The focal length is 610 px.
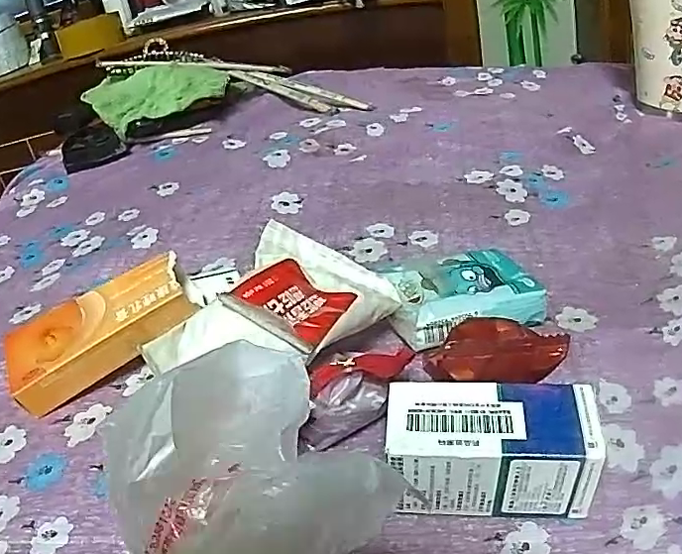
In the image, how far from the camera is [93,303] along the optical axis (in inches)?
11.43

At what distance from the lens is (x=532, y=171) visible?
1.505 ft

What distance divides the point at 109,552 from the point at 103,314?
0.403 ft

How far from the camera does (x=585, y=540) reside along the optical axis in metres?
0.19

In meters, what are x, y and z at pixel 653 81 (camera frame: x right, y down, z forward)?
(0.338, -0.223, 0.569)

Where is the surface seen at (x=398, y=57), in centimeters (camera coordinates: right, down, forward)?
(9.8, -33.6, 88.7)

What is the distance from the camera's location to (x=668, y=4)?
20.18 inches

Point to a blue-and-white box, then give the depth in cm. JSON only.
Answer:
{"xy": [494, 451], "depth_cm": 18.6}

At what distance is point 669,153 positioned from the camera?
48.5 centimetres

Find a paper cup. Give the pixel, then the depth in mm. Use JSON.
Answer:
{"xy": [667, 30], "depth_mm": 528}

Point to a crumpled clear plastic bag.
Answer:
(236,496)

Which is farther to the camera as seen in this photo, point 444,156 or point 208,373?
point 444,156

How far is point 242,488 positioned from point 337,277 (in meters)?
0.19

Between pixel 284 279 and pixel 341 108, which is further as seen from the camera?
pixel 341 108

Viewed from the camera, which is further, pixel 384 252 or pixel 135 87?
pixel 135 87

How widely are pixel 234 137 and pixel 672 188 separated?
0.39m

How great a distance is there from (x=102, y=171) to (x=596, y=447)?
0.52 meters

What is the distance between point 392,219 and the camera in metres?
0.41

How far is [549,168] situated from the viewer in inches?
18.21

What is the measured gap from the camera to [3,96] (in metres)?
0.90
